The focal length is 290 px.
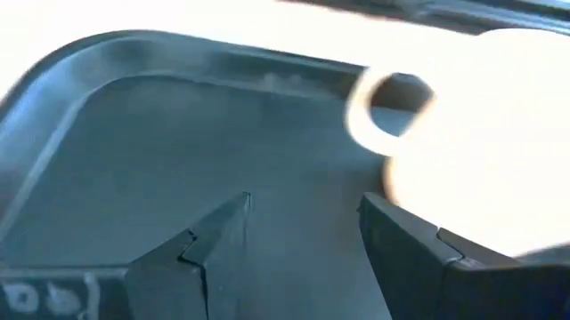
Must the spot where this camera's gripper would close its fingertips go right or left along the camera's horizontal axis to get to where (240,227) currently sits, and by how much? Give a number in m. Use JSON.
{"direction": "left", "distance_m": 0.024}

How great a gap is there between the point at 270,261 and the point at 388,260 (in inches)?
3.45

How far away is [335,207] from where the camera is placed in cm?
18.3

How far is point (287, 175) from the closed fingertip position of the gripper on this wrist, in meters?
0.08

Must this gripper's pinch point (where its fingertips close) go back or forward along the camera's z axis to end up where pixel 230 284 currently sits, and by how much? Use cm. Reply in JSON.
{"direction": "back", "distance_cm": 2.8}

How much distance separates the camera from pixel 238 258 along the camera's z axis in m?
0.09

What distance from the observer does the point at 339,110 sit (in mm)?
230

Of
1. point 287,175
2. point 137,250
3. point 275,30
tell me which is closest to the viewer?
point 137,250

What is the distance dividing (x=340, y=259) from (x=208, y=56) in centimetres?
16.4

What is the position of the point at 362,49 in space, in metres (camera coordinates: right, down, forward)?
(0.074, -0.103, 0.271)

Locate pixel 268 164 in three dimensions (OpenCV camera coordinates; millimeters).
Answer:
(-9, 3, 193)

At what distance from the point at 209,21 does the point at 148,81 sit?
0.280 ft

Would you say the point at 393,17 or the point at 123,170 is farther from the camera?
the point at 393,17

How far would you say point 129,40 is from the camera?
199 mm

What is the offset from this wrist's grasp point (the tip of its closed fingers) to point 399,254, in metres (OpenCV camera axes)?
(0.021, 0.007, -0.032)

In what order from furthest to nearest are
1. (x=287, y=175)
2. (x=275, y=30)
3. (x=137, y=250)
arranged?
(x=275, y=30) > (x=287, y=175) > (x=137, y=250)

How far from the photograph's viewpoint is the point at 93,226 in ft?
0.50

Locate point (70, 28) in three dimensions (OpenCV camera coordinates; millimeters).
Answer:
(-169, -104, 229)

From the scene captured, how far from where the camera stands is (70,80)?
0.19 metres

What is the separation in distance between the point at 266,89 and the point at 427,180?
0.433ft

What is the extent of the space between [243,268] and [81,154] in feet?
0.39

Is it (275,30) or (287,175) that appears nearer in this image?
(287,175)

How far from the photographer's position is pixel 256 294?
0.486 ft

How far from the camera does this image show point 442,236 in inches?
2.77

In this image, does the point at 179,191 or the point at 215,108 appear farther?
the point at 215,108

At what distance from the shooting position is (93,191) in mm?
163
